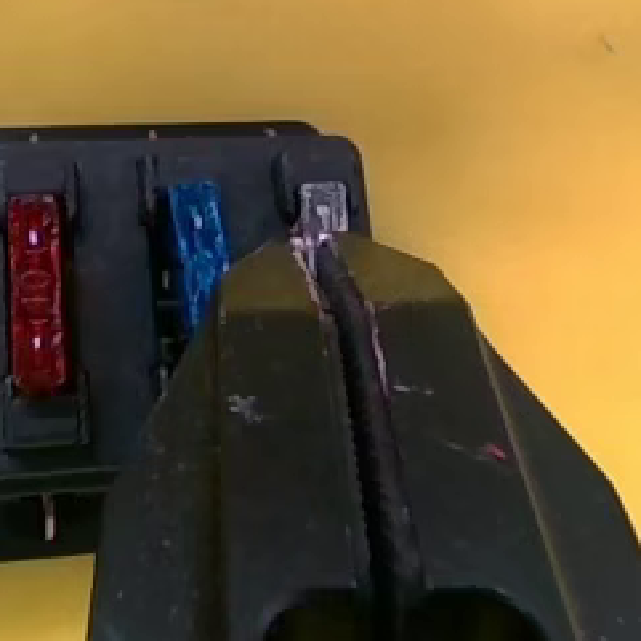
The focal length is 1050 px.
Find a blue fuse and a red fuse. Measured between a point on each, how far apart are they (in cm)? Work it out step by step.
Blue fuse: pixel (200, 256), depth ≈ 11.3 cm
Red fuse: pixel (35, 216), depth ≈ 11.5 cm
Gap in the image plane ≈ 1.9 cm
Depth gap = 11.5 − 11.3 = 0.2 cm
Distance = √(gap in the image plane² + depth gap²) = √(1.9² + 0.2²) = 1.9 cm
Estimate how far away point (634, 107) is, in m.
0.152
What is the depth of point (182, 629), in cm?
5.7
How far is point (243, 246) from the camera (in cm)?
11.8
